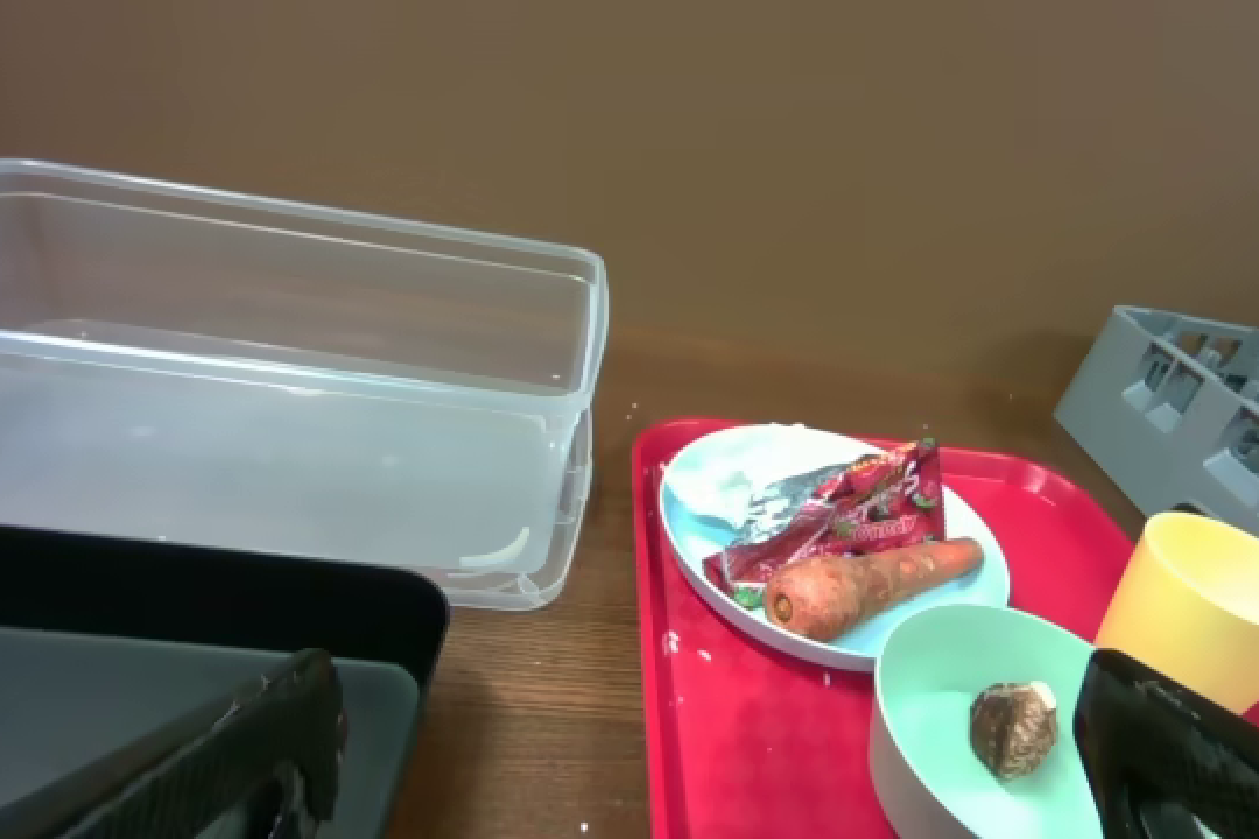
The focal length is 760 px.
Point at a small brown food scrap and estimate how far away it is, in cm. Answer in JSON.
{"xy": [1013, 711], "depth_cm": 29.0}
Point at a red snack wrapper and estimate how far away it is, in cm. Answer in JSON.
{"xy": [873, 511], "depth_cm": 37.6}
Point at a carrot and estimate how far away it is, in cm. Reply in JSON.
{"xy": [826, 593], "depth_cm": 31.9}
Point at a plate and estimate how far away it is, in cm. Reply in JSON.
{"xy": [805, 446], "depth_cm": 45.9}
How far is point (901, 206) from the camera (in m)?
0.591
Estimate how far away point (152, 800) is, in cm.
6.4
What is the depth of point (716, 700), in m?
0.307
